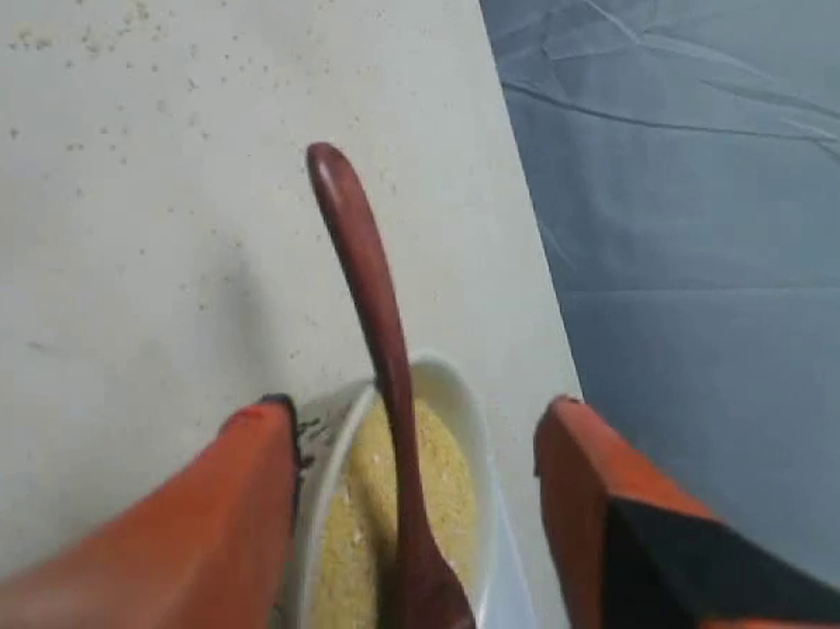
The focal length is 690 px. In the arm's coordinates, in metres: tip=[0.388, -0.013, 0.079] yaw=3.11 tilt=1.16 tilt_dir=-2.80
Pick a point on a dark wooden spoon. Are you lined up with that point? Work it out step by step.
Dark wooden spoon: at (429, 600)
Going straight down, the gripper lands at: (47, 394)
Error right in the picture: about 0.072 m
Error up in the picture: about -0.068 m
Picture right, in the arm's axes = (cos(yaw), sin(yaw)) = (cos(3.11), sin(3.11)) = (-1.000, 0.032)
Picture up, in the arm's axes = (-sin(yaw), cos(yaw)) = (-0.032, -1.000)
Move = error right * picture right + error up * picture up = 0.072 * (-1.000, 0.032) + (-0.068) * (-0.032, -1.000) = (-0.070, 0.070) m
New position = tip + move = (0.388, -0.013) + (-0.070, 0.070) = (0.318, 0.057) m
Distance to move = sqrt((-0.070)^2 + 0.070^2) = 0.099 m
Lined up (within 0.02 m)? 0.099 >= 0.02, so no
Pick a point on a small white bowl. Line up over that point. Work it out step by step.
Small white bowl: at (439, 386)
Going straight down, the gripper lands at: (47, 394)
Error right in the picture: about 0.112 m
Error up in the picture: about -0.014 m
Picture right, in the arm's axes = (cos(yaw), sin(yaw)) = (cos(3.11), sin(3.11)) = (-1.000, 0.032)
Picture up, in the arm's axes = (-sin(yaw), cos(yaw)) = (-0.032, -1.000)
Move = error right * picture right + error up * picture up = 0.112 * (-1.000, 0.032) + (-0.014) * (-0.032, -1.000) = (-0.112, 0.018) m
New position = tip + move = (0.388, -0.013) + (-0.112, 0.018) = (0.276, 0.005) m
Distance to move = sqrt((-0.112)^2 + 0.018^2) = 0.113 m
Lined up already (within 0.02 m)? 0.113 >= 0.02, so no
